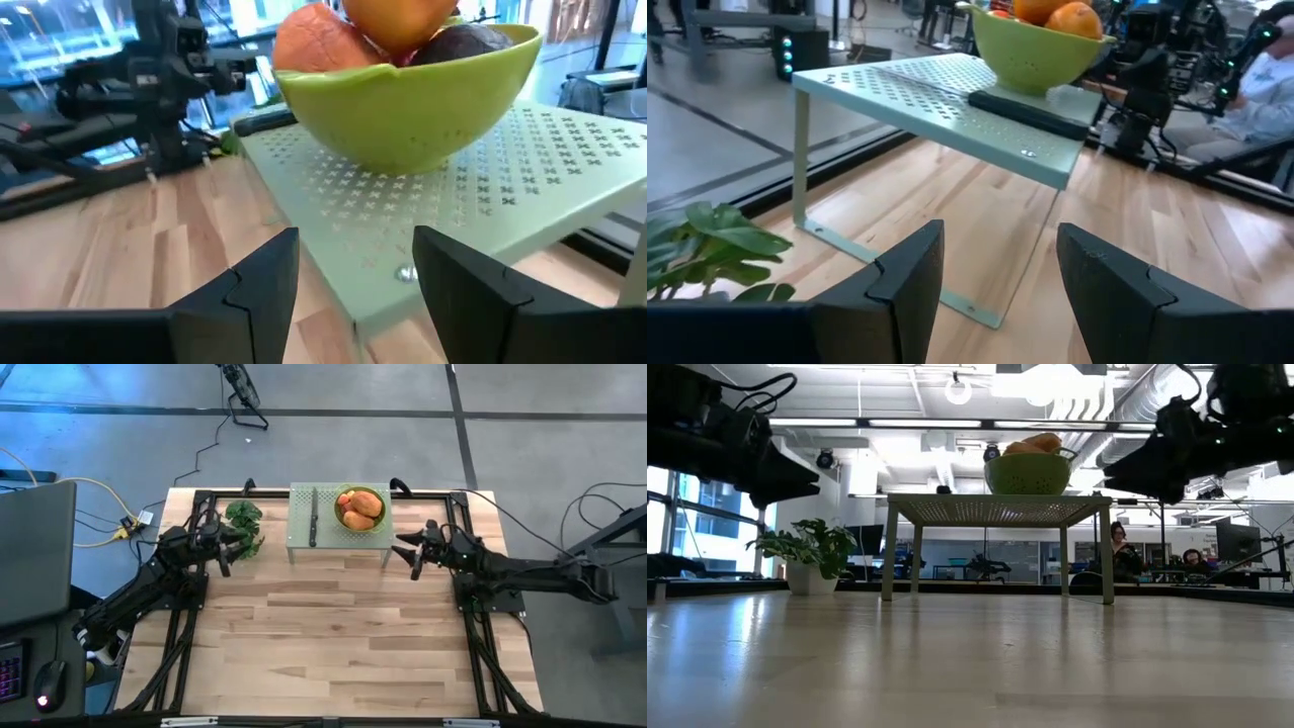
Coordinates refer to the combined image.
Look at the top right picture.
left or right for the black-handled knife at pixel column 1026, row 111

right

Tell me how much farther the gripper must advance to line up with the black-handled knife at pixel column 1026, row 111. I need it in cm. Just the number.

17.9

